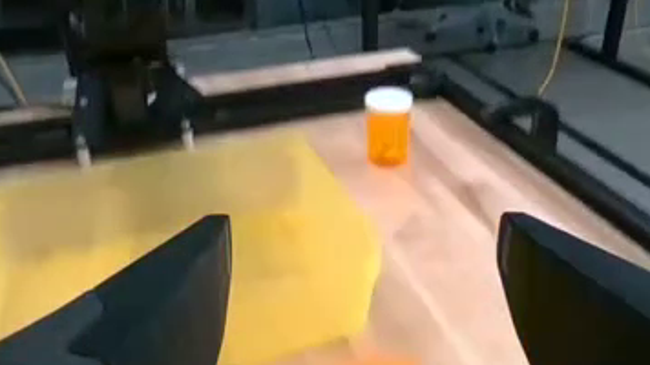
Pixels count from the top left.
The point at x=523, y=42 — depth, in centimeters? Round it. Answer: 343 cm
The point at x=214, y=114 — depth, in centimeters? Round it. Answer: 66 cm
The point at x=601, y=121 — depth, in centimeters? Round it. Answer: 262 cm
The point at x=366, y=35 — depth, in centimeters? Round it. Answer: 280 cm
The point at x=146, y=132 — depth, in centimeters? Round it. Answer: 61 cm
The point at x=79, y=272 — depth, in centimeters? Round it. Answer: 45 cm
